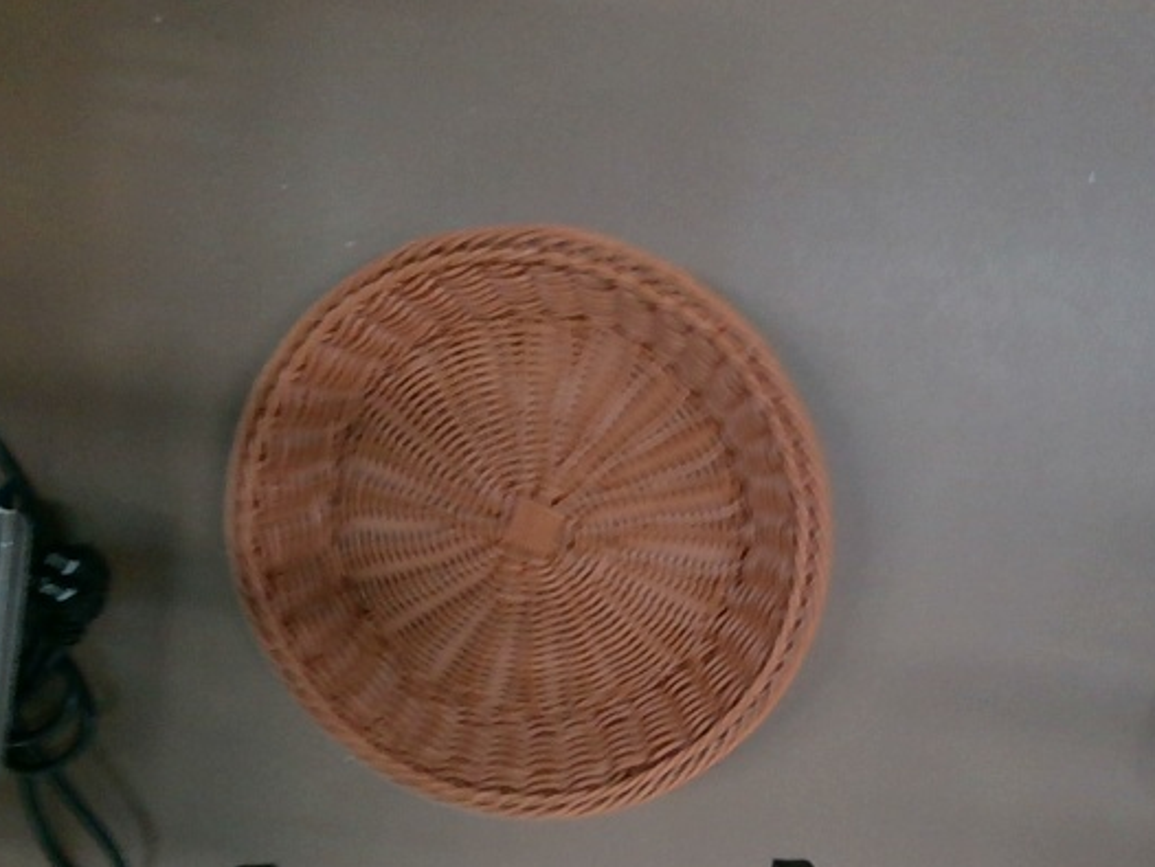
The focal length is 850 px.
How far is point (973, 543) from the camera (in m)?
0.46
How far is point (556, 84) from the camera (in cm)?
41.7
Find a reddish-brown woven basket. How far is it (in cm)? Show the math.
Position in the image: (530, 490)
Opposite edges: (229, 521), (828, 521)
Size in the image = 828 − 229 = 599 px
Actual size ≈ 29.2 cm
Distance = focal length × actual size ÷ size in the image = 850 × 29.2 ÷ 599 = 41.4 cm
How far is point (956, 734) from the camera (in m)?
0.48
